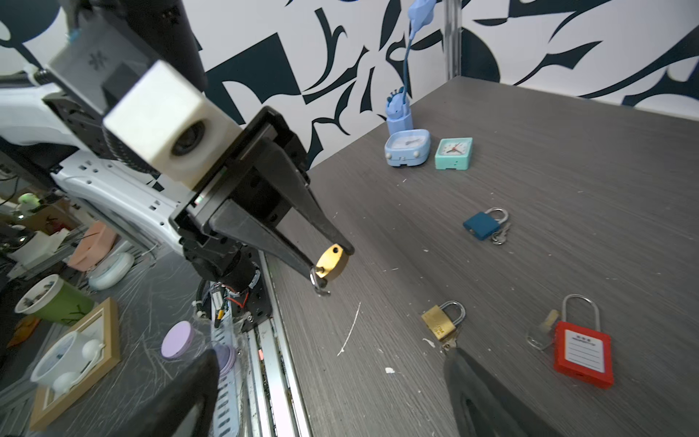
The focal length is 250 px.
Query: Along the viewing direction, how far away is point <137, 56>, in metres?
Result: 0.083
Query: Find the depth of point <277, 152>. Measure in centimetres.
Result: 15.5
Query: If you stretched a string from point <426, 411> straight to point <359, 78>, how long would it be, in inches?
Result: 28.1
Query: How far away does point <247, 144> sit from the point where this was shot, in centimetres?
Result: 16.9
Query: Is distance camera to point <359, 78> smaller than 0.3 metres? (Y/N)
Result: N
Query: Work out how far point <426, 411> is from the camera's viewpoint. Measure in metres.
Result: 0.270
